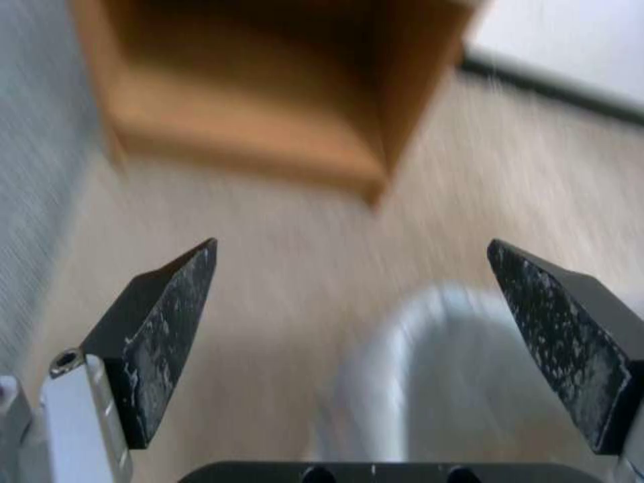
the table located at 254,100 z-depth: 477 millimetres
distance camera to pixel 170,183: 457 millimetres
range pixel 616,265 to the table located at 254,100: 798 millimetres
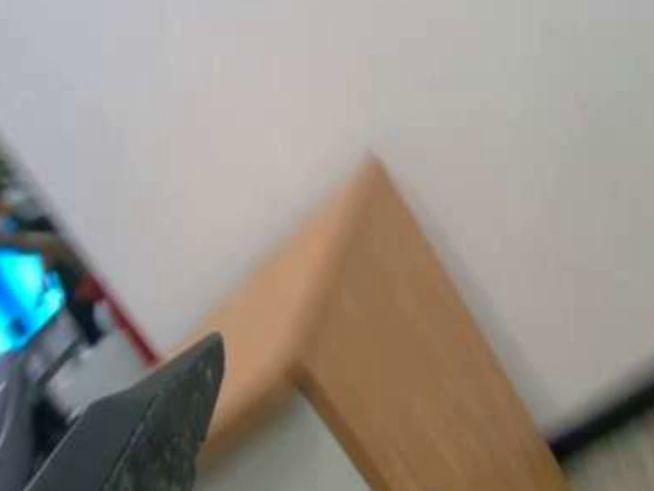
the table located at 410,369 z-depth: 469 millimetres
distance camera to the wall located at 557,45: 578 millimetres
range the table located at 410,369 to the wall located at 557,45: 321 millimetres
